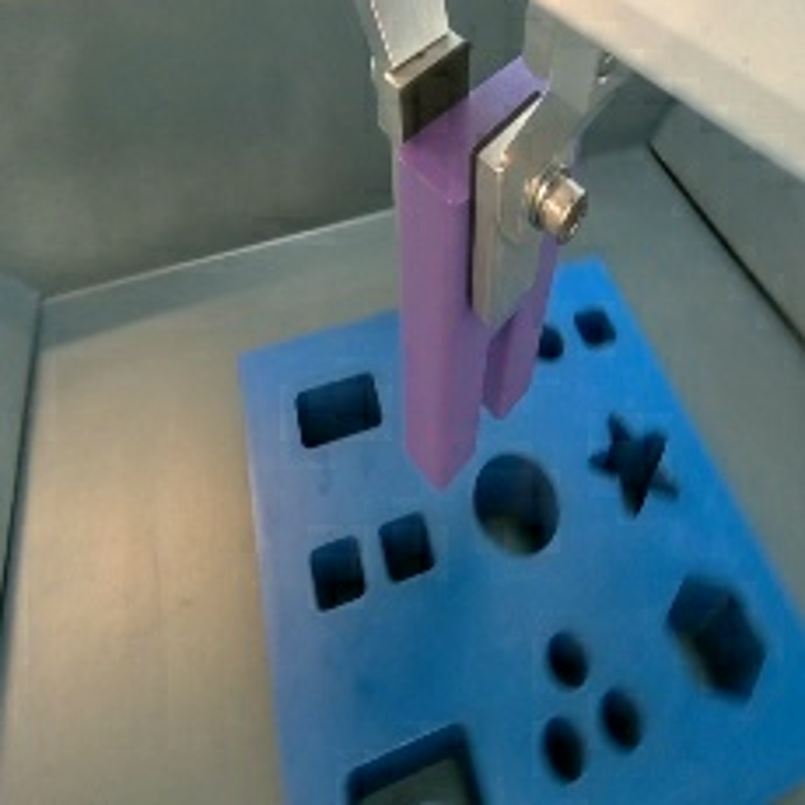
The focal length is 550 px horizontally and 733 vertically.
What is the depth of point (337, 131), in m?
0.404
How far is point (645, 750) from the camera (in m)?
0.215
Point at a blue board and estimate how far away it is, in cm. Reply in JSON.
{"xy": [586, 610], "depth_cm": 24.1}
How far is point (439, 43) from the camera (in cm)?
13.1
